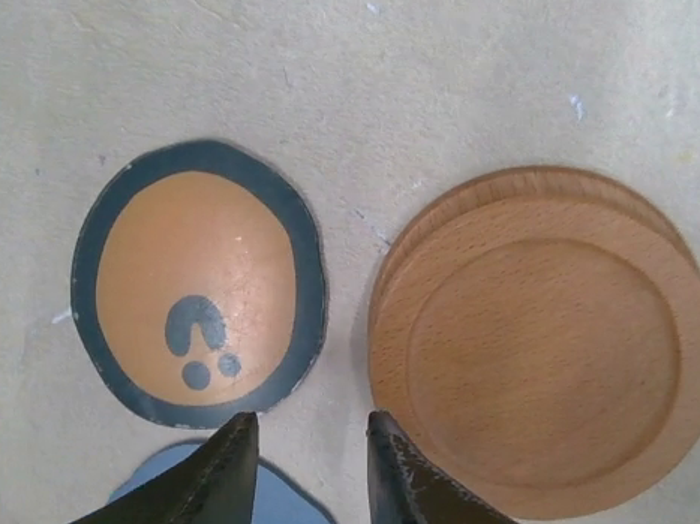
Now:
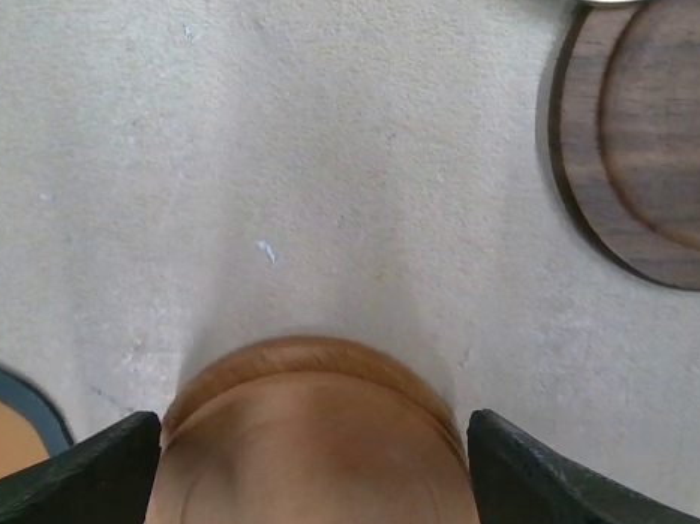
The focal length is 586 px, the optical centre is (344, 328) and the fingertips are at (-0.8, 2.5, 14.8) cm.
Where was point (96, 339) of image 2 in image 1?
[376, 162]
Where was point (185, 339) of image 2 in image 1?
[461, 177]
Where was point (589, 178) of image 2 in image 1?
out of view
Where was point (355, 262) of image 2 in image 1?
[664, 137]
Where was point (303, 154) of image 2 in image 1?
[647, 13]
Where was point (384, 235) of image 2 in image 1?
out of view
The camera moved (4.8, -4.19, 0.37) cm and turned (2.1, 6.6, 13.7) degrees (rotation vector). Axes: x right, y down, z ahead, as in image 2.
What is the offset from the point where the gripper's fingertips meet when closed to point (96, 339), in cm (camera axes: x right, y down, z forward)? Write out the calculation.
In image 1: (376, 162)
Lens distortion: small
Corrected for the turn = (376, 162) rotated by (-2.1, -6.6, -13.7) degrees = (272, 189)
Disparity in x = 272 - 96 = 176 px
Pixels from centre = 272 - 344 = -72 px
Depth = (focal length * move right - pixels from centre * move ahead) / disparity = (586 * 4.8 - (-72) * 0.37) / 176 = (2812.8 - (-26.64)) / 176 = 2839.44 / 176 = 16.1 cm
Right of the camera = (x - centre x) * depth / focal length = (96 - 344) * 16.1 / 586 = -6.8 cm
Down from the camera = (y - centre y) * depth / focal length = (339 - 328) * 16.1 / 586 = 0.3 cm
Offset = (right, down, depth) - fingertips = (-6.8, 0.3, 16.1) - (-0.8, 2.5, 14.8) = (-6.0, -2.2, 1.3) cm
Is that point where the fingertips would close? no
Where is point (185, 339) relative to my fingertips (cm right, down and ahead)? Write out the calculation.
In image 1: (461, 177)
Lens distortion: small
Corrected for the turn = (461, 177) rotated by (-2.1, -6.6, -13.7) degrees = (356, 186)
Disparity in x = 356 - 185 = 171 px
Pixels from centre = 356 - 344 = 12 px
Depth = (focal length * move right - pixels from centre * move ahead) / disparity = (586 * 4.8 - 12 * 0.37) / 171 = (2812.8 - 4.44) / 171 = 2808.36 / 171 = 16.4 cm
Right of the camera = (x - centre x) * depth / focal length = (185 - 344) * 16.4 / 586 = -4.4 cm
Down from the camera = (y - centre y) * depth / focal length = (339 - 328) * 16.4 / 586 = 0.3 cm
Offset = (right, down, depth) - fingertips = (-4.4, 0.3, 16.4) - (-0.8, 2.5, 14.8) = (-3.6, -2.2, 1.6) cm
Is that point where the fingertips would close? no
